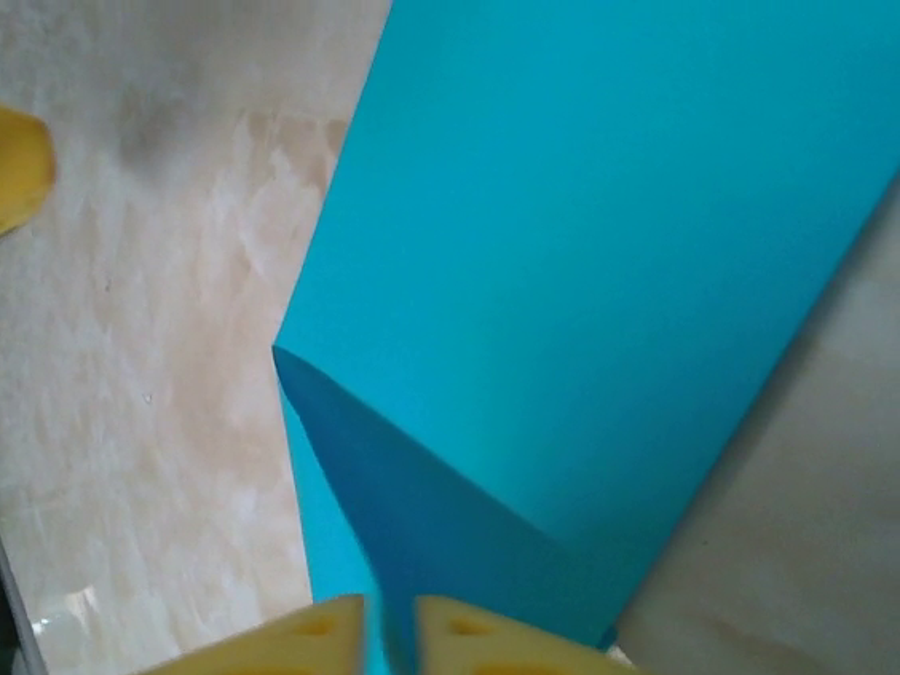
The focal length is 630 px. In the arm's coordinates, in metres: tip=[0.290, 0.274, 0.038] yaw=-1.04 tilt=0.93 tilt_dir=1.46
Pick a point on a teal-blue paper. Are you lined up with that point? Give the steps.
Teal-blue paper: at (597, 206)
Spot straight below the gripper: (489, 597)
Offset right in the image ≈ 0.021 m
Offset up in the image ≈ 0.064 m
Image right, in the arm's axes = (cos(yaw), sin(yaw)) = (cos(-1.04), sin(-1.04)) = (0.506, -0.862)
Image up, in the arm's axes = (-sin(yaw), cos(yaw)) = (0.862, 0.506)
Move = offset right × image right + offset up × image up = 0.021 × (0.506, -0.862) + 0.064 × (0.862, 0.506) = (0.066, 0.014) m
Target = tip + move = (0.290, 0.274) + (0.066, 0.014) = (0.356, 0.288) m
Length of the move = √(0.066² + 0.014²) = 0.067 m
Lined up (within 0.02 m)? 0.067 ≥ 0.02, so no
